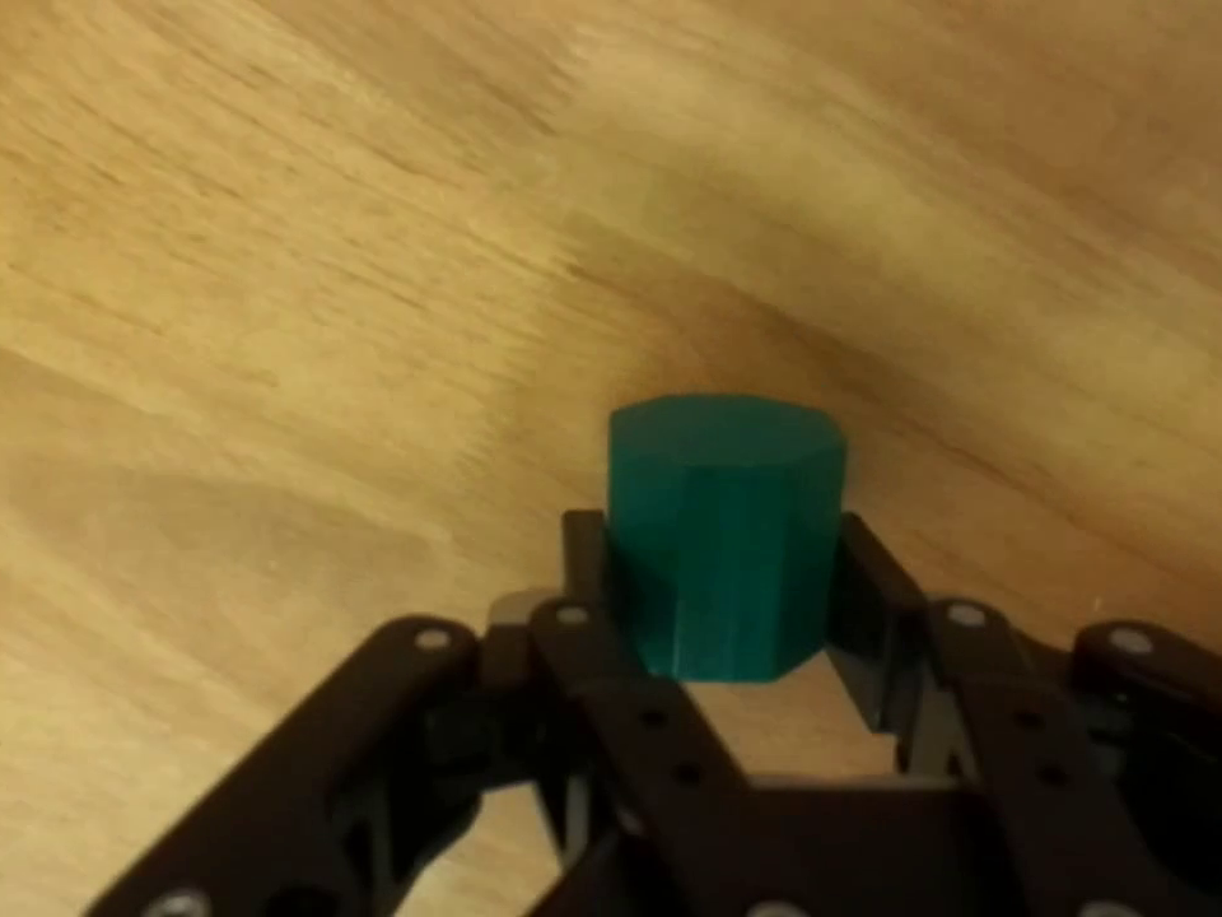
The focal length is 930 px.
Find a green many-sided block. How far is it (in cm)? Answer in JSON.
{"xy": [727, 547], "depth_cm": 14.3}
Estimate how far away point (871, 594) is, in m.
0.141
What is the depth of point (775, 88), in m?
0.165
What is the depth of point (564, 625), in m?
0.123
